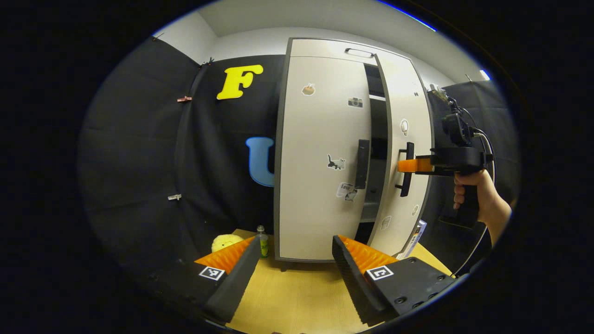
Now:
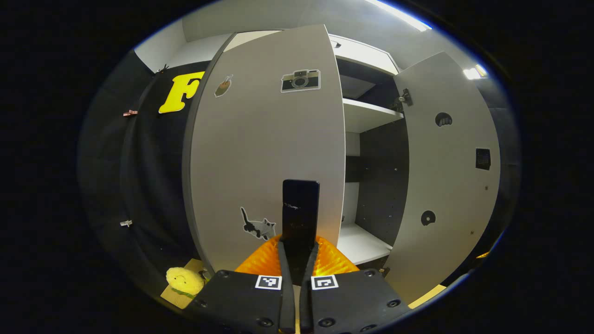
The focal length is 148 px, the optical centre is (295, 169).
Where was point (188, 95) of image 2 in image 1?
[245, 85]
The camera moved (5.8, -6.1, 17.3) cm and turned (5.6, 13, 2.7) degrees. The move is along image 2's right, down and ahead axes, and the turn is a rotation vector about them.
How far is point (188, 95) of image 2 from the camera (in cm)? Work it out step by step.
Match in image 1: (245, 85)
Lens distortion: too large to triangulate
Depth: about 53.1 cm
